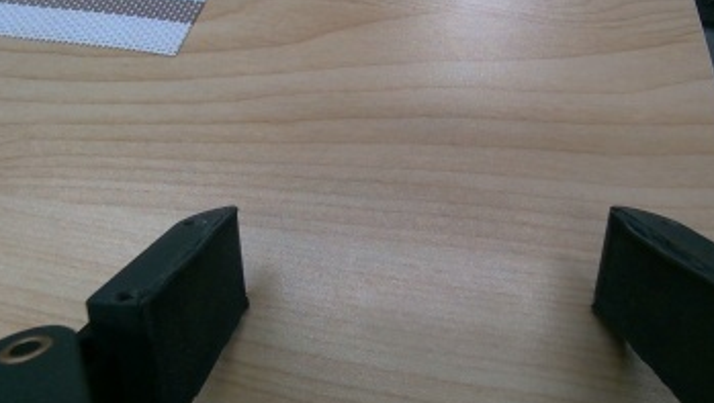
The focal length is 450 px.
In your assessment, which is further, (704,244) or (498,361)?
(498,361)

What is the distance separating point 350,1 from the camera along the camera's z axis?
0.152 metres

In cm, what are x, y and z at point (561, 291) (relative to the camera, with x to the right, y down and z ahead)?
(4.8, 2.1, 10.0)

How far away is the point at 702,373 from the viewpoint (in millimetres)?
62

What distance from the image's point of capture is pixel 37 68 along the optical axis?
0.470ft

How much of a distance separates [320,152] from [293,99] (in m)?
0.021

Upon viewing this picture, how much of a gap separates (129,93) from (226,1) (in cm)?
4.7

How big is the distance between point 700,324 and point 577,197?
0.054 metres

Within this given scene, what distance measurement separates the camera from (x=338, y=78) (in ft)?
0.444

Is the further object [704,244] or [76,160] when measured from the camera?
[76,160]

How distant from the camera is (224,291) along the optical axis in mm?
82

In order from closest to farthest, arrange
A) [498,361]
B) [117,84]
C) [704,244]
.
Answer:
[704,244], [498,361], [117,84]

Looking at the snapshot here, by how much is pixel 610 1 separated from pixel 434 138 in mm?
86

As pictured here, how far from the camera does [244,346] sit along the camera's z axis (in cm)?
9.9

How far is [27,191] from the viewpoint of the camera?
0.122 meters

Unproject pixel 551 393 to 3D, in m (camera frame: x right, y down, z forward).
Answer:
(0.041, 0.040, 0.090)

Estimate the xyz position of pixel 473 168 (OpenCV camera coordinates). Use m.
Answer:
(0.031, -0.009, 0.118)

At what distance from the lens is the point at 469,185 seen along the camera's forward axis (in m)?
0.115

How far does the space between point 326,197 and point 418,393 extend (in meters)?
0.052

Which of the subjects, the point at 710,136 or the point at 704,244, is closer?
the point at 704,244

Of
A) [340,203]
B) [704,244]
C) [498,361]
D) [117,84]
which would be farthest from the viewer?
[117,84]

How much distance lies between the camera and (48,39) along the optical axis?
0.489 feet
